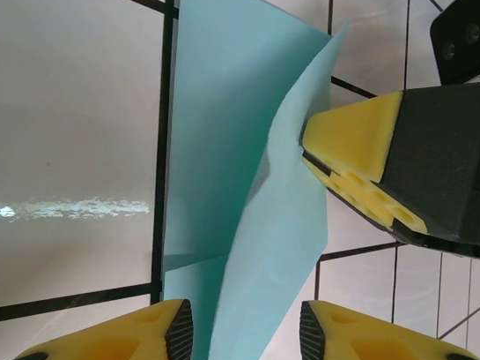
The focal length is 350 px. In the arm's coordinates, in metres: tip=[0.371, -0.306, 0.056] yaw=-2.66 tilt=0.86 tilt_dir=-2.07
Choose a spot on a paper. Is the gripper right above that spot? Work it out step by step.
Paper: pixel (247, 221)
Spot straight below the gripper: (158, 280)
Gap right in the picture ≈ 0.041 m
Gap up in the picture ≈ 0.019 m
Picture right, in the arm's axes = (cos(yaw), sin(yaw)) = (cos(-2.66), sin(-2.66)) = (-0.886, -0.463)
Picture up, in the arm's axes = (-sin(yaw), cos(yaw)) = (0.463, -0.886)
Move = gap right × picture right + gap up × picture up = 0.041 × (-0.886, -0.463) + 0.019 × (0.463, -0.886) = (-0.028, -0.036) m
Goal = tip + move = (0.371, -0.306) + (-0.028, -0.036) = (0.343, -0.342) m
Length of the move = √((-0.028)² + (-0.036)²) = 0.046 m
Lined up (within 0.02 m)? 0.046 ≥ 0.02, so no
